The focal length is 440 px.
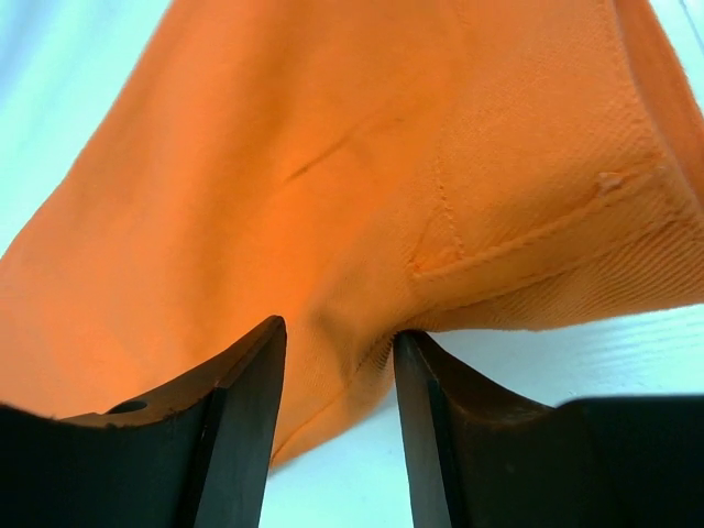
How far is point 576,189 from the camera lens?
100 millimetres

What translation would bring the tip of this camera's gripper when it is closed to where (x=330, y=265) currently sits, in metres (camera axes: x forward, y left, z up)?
(0.045, 0.005, 0.020)

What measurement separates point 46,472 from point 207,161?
0.707 feet

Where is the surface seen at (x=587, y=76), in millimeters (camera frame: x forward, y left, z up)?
(102, -55, 45)

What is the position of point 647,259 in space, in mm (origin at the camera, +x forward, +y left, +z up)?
(102, -70, 2)

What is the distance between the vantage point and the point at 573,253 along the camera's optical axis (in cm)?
10.7

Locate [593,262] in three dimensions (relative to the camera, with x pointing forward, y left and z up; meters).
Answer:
(0.107, -0.059, 0.001)

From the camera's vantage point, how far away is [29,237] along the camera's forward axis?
0.359 m

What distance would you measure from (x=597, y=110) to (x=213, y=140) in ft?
0.606

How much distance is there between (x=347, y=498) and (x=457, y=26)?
0.867 feet

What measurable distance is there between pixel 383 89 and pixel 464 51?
3.8 cm

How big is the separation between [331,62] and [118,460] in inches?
7.31

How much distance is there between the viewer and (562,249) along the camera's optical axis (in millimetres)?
107

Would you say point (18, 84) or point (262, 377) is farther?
point (18, 84)

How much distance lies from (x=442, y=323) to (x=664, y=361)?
0.321 ft

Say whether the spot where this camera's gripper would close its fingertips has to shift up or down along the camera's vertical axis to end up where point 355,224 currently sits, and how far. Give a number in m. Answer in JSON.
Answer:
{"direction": "up", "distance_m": 0.039}

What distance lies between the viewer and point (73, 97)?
0.950 ft

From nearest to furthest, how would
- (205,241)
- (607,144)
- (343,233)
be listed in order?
1. (607,144)
2. (343,233)
3. (205,241)

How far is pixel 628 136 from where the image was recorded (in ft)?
0.311

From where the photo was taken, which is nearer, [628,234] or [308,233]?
[628,234]

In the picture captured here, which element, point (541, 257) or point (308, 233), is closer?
point (541, 257)

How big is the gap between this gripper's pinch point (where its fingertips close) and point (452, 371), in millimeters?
63

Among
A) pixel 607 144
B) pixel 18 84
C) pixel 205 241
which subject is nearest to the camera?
pixel 607 144

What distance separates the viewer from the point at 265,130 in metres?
0.218

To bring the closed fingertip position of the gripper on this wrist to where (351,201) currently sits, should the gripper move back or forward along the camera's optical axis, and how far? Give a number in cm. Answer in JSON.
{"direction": "forward", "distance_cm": 5.5}

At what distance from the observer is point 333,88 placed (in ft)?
0.645

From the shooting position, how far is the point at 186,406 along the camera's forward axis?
0.240ft
